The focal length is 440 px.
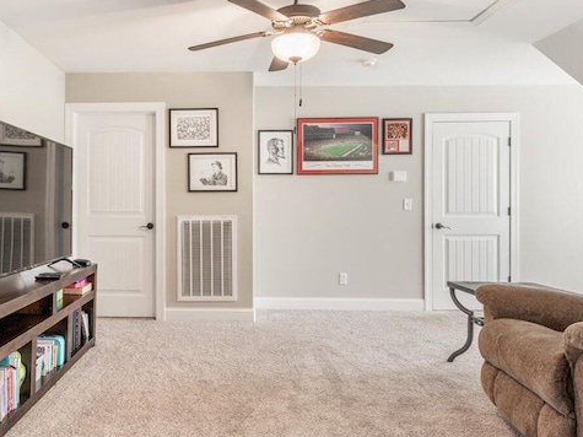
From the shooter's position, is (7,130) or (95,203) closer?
(7,130)

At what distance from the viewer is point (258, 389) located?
98.3 inches

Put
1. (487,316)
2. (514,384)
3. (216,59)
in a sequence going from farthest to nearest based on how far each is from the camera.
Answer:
1. (216,59)
2. (487,316)
3. (514,384)

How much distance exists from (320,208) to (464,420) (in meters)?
2.65

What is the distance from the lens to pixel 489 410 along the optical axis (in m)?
2.33

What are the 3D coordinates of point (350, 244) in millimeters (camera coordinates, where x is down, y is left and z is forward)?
(274, -601, 4595)

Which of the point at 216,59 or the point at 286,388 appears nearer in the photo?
the point at 286,388

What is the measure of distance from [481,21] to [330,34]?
1.21 m

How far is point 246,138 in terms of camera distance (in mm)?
4032

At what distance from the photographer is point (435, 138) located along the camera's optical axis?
4604mm

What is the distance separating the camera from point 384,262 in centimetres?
461

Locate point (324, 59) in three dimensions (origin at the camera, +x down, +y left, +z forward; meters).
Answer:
(-1.37, -0.28, 3.79)

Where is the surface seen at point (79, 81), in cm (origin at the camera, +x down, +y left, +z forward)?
(-128, 198, 390)

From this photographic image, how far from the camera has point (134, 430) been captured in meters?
1.99

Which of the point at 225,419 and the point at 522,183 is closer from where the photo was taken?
the point at 225,419

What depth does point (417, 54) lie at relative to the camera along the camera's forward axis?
371cm

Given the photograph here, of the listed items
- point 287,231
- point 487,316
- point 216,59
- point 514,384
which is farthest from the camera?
point 287,231

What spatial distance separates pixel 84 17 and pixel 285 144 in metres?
2.27

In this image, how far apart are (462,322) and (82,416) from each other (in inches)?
131

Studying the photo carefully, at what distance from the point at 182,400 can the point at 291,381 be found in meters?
0.67

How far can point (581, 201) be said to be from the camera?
15.4 ft

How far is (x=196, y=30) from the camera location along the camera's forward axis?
9.84ft

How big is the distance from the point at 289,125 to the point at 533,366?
3295 millimetres
